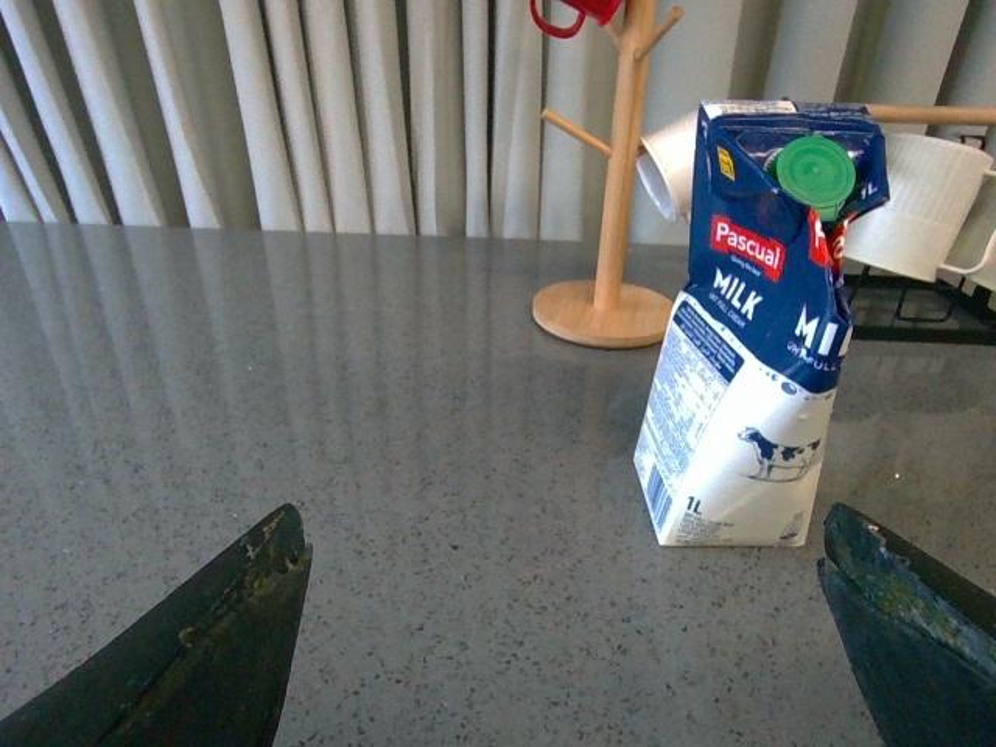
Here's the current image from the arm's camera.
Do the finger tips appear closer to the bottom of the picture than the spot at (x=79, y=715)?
No.
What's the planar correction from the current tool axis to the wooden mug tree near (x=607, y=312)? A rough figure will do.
Shift 3 in to the right and 5 in down.
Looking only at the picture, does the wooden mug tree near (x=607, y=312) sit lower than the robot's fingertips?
No.
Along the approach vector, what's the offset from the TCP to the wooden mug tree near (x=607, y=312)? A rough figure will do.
I'd say 16 in.
